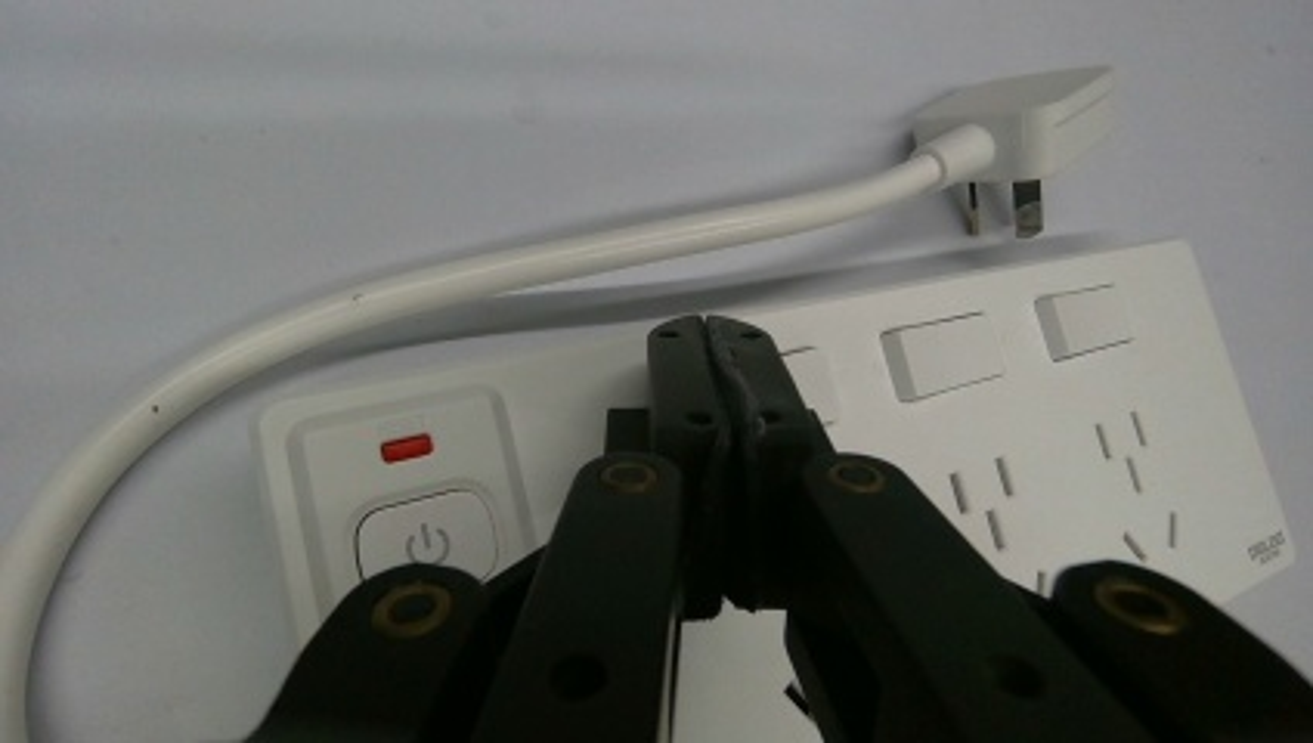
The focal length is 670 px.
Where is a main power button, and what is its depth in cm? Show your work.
Position in the image: (435, 530)
Endpoints: (357, 534), (493, 534)
Size in pixels = 493 - 357 = 136 px
True size: about 1.8 cm
Depth = focal length * true size / size in pixels = 670 * 1.8 / 136 = 8.9 cm
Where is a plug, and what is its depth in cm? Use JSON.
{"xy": [1042, 112], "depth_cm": 14.3}
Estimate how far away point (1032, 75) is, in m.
0.168
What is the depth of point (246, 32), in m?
0.122
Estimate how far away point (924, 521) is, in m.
0.067
